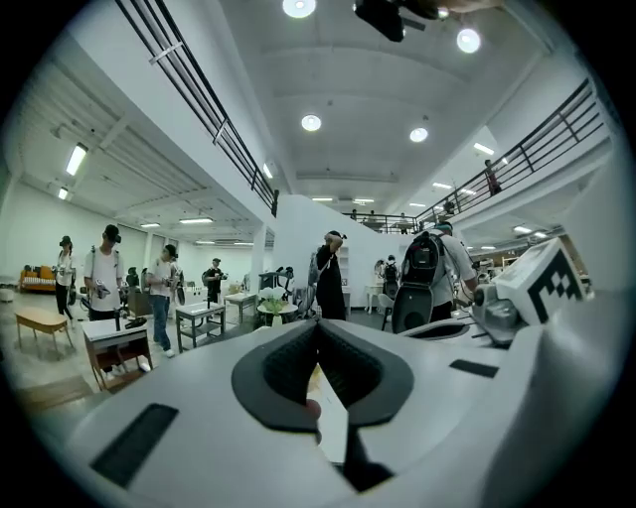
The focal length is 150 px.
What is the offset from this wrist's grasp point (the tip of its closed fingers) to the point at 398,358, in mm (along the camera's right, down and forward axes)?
(31, -2, -55)

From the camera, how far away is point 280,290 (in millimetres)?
757

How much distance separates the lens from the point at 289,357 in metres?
0.071

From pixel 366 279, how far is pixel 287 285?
242.7 centimetres

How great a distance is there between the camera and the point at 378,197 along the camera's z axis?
19.792ft

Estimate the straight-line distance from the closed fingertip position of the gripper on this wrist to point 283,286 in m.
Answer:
3.120

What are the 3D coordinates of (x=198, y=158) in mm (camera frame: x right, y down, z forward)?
(-1444, -1126, 1396)

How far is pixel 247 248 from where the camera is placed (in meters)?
4.848

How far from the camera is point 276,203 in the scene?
487.7cm

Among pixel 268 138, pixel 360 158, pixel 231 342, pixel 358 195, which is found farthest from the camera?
pixel 358 195

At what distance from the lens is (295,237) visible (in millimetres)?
4461

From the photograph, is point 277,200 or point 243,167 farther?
point 277,200

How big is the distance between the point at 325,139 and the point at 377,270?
439.4 centimetres

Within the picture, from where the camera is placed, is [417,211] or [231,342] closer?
[231,342]

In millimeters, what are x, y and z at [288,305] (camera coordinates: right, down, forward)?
(-347, 736, 1872)

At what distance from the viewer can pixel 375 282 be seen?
164.41 inches

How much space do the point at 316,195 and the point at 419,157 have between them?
4191 millimetres

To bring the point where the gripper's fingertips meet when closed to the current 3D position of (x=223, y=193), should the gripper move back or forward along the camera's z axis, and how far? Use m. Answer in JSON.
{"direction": "forward", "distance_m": 2.127}

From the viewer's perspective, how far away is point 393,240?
4.585 m

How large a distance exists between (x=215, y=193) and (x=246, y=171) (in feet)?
3.332

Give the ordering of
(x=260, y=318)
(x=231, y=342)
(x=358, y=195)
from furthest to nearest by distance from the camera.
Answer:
(x=358, y=195) → (x=260, y=318) → (x=231, y=342)

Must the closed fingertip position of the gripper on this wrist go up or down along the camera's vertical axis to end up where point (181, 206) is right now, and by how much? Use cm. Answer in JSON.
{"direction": "up", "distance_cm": 111.7}

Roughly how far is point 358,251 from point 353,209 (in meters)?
2.456

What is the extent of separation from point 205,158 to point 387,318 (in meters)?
3.458

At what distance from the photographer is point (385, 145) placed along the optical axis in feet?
13.126

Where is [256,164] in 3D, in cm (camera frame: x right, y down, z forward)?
(-155.1, -226.6, 352.7)

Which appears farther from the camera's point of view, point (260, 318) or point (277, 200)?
point (277, 200)
